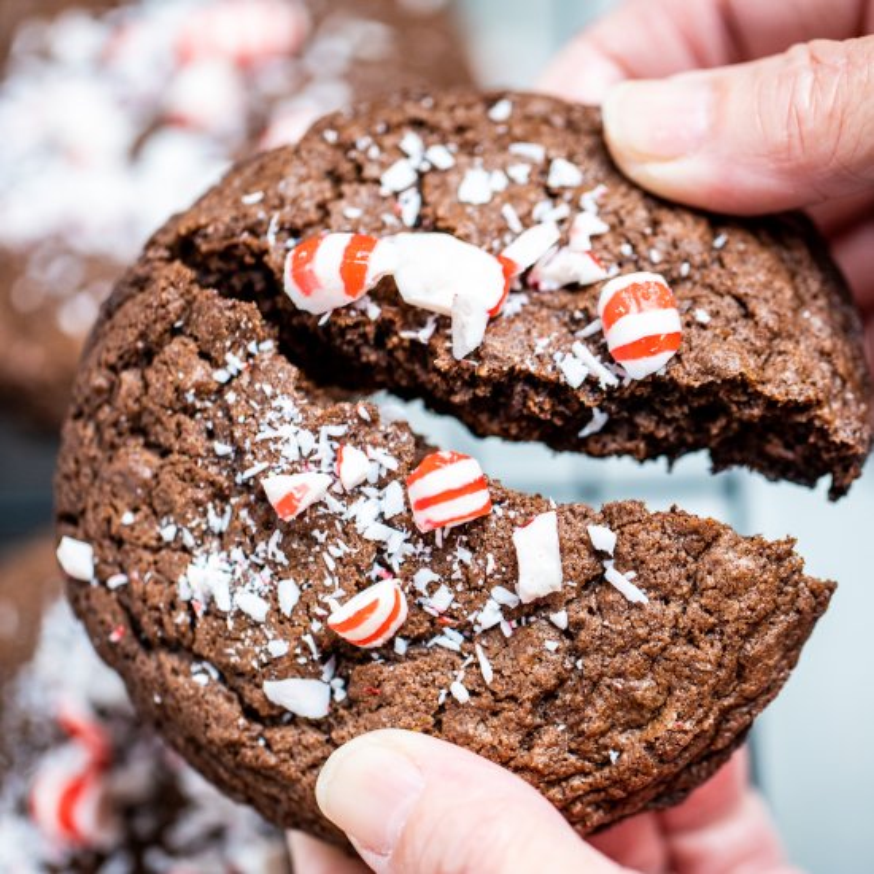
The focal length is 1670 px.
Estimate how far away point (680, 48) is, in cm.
26.2
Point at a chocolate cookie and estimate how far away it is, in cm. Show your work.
Pixel: (406, 533)
Endpoints: (69, 418), (825, 583)
Apparent size = √((825 - 69)² + (583 - 418)²) = 774 px
Actual size ≈ 9.0 cm
Distance = focal length · actual size / apparent size = 1670 · 9.0 / 774 = 19.4 cm
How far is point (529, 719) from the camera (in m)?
0.190
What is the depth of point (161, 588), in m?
0.197
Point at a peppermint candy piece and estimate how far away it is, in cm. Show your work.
Pixel: (452, 283)
Endpoints: (398, 234), (488, 318)
Apparent size = √((488 - 398)² + (318 - 234)²) = 123 px
Actual size ≈ 1.4 cm
Distance = focal length · actual size / apparent size = 1670 · 1.4 / 123 = 19.0 cm
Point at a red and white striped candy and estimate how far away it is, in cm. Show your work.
Pixel: (336, 270)
Endpoints: (285, 288), (393, 250)
Apparent size = √((393 - 285)² + (288 - 250)²) = 114 px
Actual size ≈ 1.3 cm
Distance = focal length · actual size / apparent size = 1670 · 1.3 / 114 = 19.0 cm
